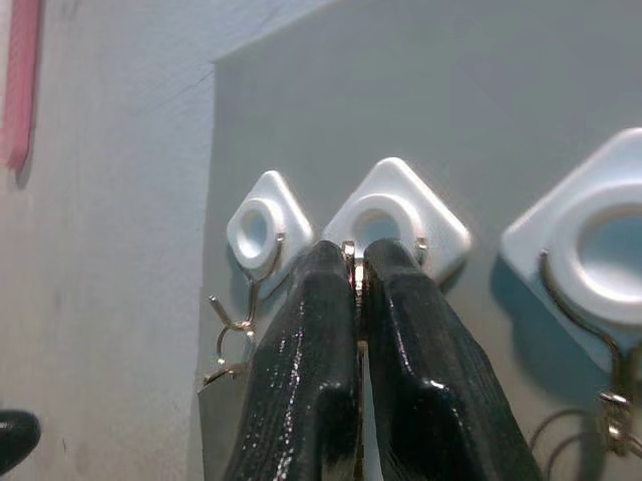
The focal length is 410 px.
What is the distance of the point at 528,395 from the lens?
0.320 feet

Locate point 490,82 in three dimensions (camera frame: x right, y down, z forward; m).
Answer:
(0.045, -0.041, 0.109)

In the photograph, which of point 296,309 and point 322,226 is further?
point 322,226

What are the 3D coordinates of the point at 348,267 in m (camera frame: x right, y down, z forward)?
(0.006, 0.007, 0.094)

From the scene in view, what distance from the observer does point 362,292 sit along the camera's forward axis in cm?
9.6

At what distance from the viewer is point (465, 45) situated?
11.4 centimetres

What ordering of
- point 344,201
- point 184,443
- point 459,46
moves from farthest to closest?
point 184,443 > point 344,201 > point 459,46

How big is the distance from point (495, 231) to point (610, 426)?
4.8cm

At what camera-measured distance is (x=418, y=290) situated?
0.073 metres

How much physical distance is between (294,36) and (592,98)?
0.114 meters

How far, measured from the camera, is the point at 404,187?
11.9 cm

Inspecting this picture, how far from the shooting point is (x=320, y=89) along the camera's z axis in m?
0.153

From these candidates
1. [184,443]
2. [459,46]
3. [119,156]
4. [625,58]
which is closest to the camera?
[625,58]

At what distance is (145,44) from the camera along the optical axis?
0.900 feet

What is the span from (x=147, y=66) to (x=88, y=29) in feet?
0.485

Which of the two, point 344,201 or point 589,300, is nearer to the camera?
point 589,300

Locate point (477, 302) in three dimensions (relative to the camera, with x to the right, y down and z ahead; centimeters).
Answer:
(4.1, 1.7, 10.7)

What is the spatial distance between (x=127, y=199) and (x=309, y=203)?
0.183 metres

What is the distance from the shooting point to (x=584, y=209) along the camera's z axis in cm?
8.4

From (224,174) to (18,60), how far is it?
469 millimetres

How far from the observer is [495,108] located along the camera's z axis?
4.25 inches

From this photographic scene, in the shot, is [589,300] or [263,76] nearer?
[589,300]

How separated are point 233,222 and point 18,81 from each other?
1.604 ft
